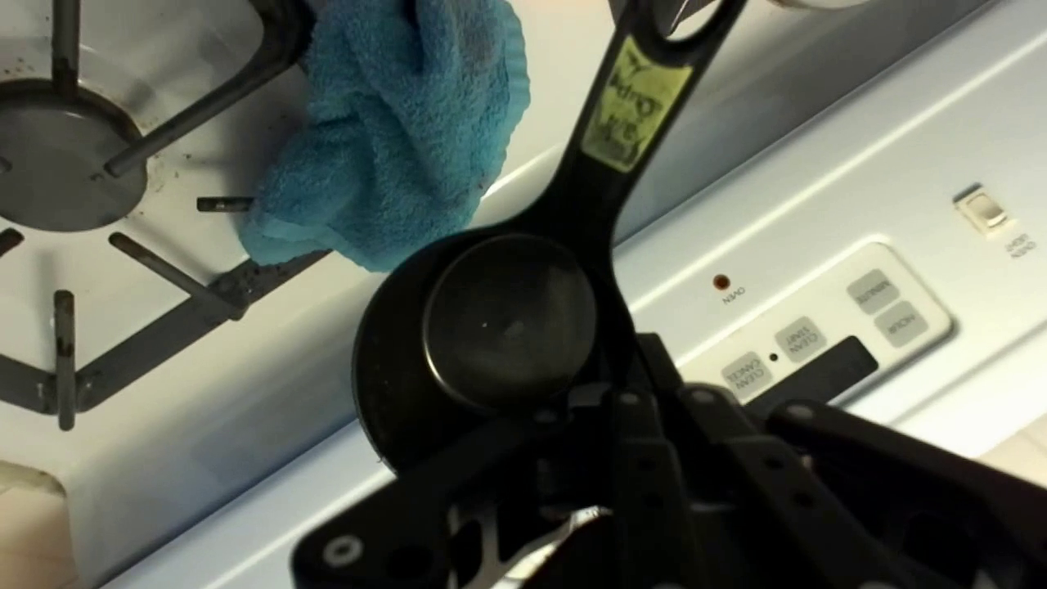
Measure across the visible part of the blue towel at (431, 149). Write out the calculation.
Real size ≈ 8.9 cm
Opposite edges: (309, 105), (498, 173)
Size in pixels = √((498 − 309)² + (173 − 105)²) = 201 px
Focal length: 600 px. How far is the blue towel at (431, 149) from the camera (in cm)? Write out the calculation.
Depth = focal length × real size ÷ size in pixels = 600 × 8.9 ÷ 201 = 26.6 cm
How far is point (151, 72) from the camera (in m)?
0.28
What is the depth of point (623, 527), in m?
0.08
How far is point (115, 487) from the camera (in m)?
0.38
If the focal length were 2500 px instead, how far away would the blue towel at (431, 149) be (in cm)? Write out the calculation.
Depth = focal length × real size ÷ size in pixels = 2500 × 8.9 ÷ 201 = 110.7 cm
